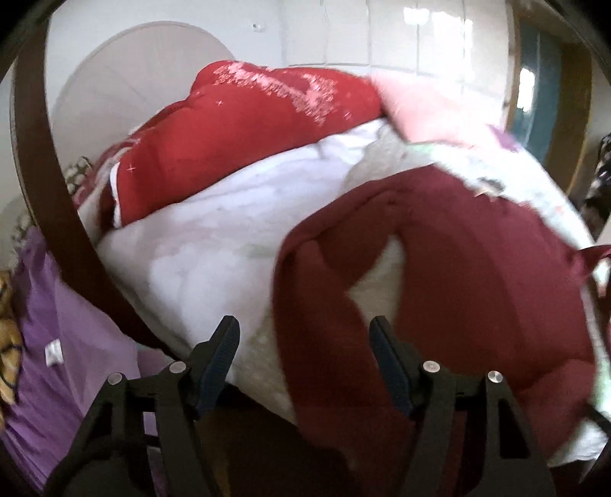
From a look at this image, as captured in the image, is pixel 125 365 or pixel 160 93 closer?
pixel 125 365

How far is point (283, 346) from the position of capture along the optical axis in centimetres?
18.3

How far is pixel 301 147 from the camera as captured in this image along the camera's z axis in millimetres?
484

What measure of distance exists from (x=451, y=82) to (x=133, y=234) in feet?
7.690

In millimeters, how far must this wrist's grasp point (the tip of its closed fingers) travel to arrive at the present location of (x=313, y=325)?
52

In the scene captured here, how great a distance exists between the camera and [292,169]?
0.416m

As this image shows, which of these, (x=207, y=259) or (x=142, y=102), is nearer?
(x=207, y=259)

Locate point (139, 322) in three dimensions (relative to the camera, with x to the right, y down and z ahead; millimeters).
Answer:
(-183, 71, 207)

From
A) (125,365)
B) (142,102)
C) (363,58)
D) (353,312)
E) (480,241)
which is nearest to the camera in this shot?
(125,365)

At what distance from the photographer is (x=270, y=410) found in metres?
0.181

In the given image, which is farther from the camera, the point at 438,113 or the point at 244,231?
the point at 438,113

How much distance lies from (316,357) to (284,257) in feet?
0.316

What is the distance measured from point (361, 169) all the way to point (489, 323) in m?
0.342

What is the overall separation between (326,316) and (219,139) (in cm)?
33.4

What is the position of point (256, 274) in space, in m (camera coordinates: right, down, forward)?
(-0.051, 0.017, 0.244)

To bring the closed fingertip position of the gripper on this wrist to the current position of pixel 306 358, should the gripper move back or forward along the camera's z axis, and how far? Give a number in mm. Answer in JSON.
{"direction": "forward", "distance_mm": 42}

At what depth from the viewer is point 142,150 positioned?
0.276 metres

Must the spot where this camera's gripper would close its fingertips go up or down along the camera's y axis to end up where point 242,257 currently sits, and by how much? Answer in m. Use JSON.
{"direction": "up", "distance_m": 0.035}

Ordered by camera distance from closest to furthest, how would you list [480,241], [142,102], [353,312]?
[353,312] < [480,241] < [142,102]

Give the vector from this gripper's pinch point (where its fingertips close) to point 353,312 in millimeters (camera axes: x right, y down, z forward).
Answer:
(40, 10, 57)

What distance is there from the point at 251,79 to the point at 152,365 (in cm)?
54.3

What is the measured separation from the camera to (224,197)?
14.24 inches

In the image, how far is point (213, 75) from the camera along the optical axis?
447mm

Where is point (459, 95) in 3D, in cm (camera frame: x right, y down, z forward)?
(133.8, -141.4, 135.2)

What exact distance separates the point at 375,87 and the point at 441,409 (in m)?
0.897

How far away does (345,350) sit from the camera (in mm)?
164

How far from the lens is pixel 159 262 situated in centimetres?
25.9
